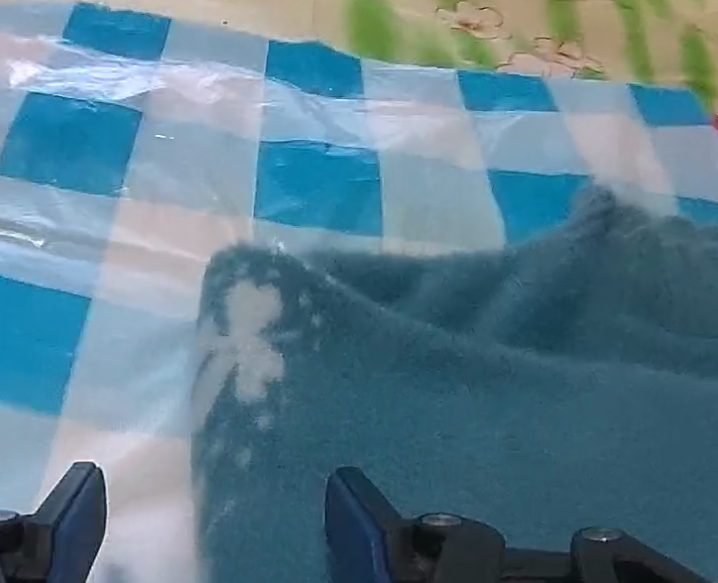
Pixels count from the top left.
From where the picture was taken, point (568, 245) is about 312 mm away.
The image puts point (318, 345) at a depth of 234 mm.
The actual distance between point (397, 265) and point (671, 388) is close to 113 mm.
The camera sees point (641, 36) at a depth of 496 mm.
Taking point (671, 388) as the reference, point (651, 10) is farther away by 251 mm.
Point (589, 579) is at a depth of 86 mm.
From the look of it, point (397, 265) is 278 mm from the camera.
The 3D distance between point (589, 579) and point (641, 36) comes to 500 mm.
